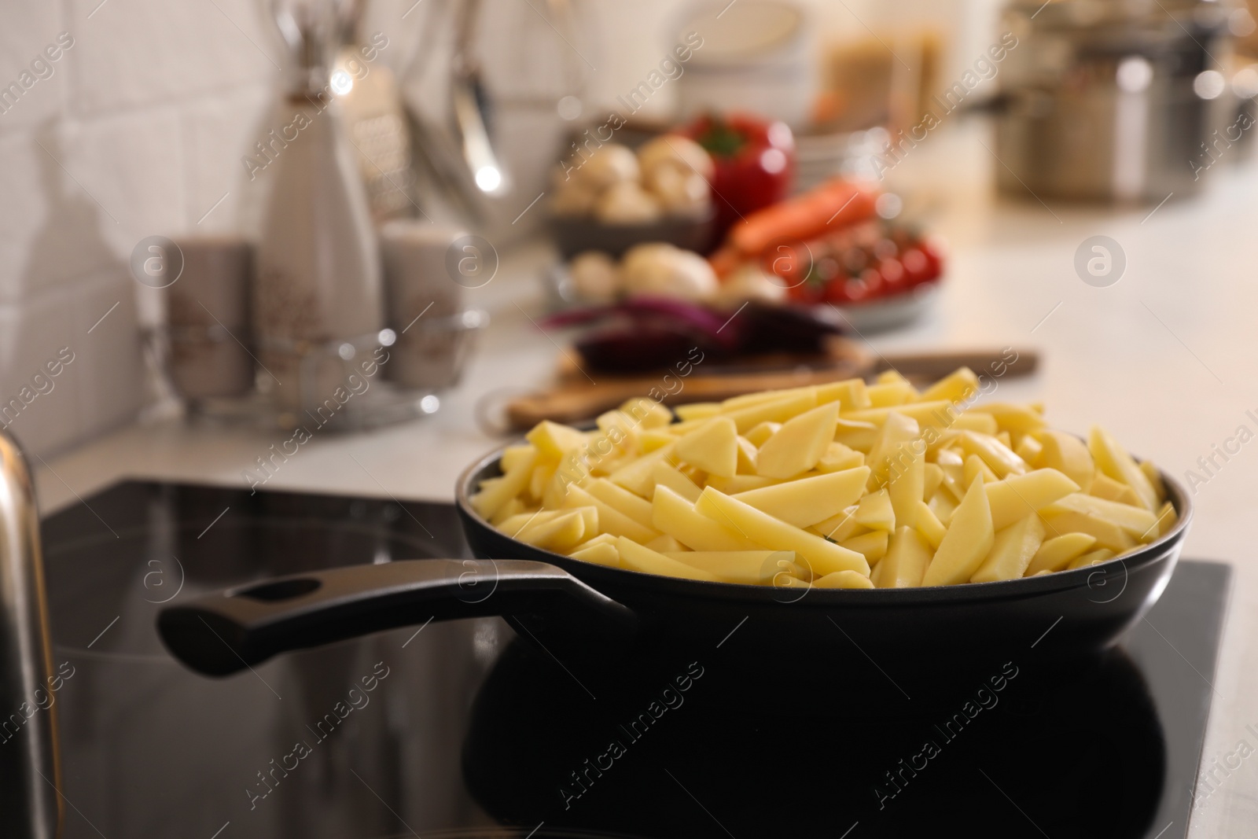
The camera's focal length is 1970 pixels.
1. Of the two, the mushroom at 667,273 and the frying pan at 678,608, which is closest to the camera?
frying pan
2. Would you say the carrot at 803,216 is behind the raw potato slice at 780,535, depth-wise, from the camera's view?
Yes.
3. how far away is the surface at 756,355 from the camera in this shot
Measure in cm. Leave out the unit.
122
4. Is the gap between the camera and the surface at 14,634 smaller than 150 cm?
Yes.
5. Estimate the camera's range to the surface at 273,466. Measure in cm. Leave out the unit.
104
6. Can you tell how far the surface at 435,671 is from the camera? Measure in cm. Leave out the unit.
81
